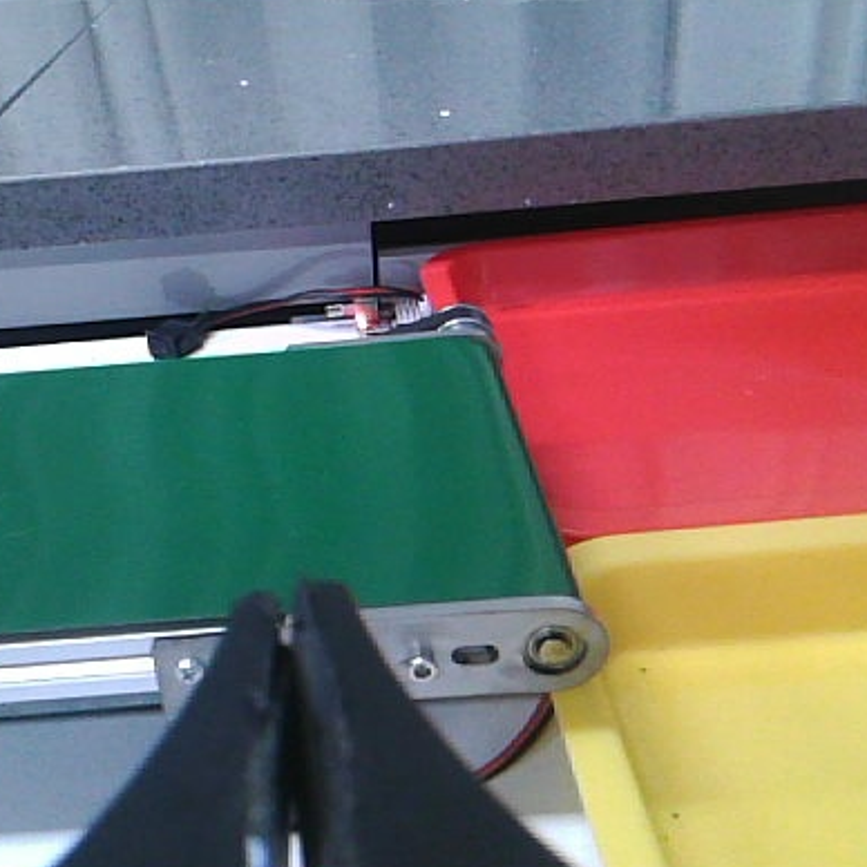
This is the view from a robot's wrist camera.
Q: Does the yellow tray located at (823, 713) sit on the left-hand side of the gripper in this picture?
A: Nope.
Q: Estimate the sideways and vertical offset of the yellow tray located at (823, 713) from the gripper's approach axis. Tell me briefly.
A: It's 15.4 cm to the right and 13.6 cm down.
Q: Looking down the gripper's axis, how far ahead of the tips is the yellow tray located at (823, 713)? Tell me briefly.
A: Looks like 17.2 cm.
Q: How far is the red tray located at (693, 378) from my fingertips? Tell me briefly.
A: 43.0 cm in a straight line.
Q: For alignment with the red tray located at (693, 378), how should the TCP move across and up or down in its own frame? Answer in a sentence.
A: The gripper should go 18.2 cm to the right and 10.8 cm down.
